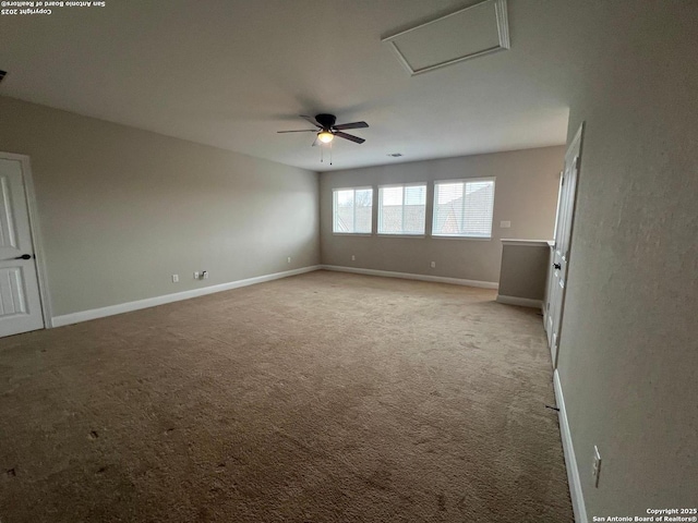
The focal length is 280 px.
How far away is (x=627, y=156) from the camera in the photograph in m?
1.15

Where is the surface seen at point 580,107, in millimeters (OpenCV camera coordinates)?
(1939, -1291, 2336)

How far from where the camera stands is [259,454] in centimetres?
163

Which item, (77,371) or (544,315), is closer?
(77,371)

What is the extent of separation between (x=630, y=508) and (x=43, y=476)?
8.58ft

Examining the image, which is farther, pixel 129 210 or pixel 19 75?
pixel 129 210

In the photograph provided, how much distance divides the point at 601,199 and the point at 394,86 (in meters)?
2.12

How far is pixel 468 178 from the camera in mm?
5711

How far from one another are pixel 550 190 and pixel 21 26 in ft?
21.8

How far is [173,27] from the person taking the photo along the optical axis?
198cm

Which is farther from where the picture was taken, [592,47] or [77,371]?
[77,371]

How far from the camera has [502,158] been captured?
5344 mm

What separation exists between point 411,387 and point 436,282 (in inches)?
166

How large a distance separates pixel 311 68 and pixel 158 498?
314 centimetres

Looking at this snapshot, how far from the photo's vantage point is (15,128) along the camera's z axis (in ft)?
10.5

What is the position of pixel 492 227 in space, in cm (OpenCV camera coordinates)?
(286, -69, 557)

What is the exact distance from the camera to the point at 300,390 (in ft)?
7.37

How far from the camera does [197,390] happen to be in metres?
2.25

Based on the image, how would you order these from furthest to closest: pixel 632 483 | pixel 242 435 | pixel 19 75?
1. pixel 19 75
2. pixel 242 435
3. pixel 632 483

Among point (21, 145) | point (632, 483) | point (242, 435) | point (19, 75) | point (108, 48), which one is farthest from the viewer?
point (21, 145)

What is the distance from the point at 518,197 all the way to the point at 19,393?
694cm

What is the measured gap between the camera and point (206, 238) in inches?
205

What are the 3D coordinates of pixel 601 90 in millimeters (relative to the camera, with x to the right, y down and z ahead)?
(1492, -1008, 1649)
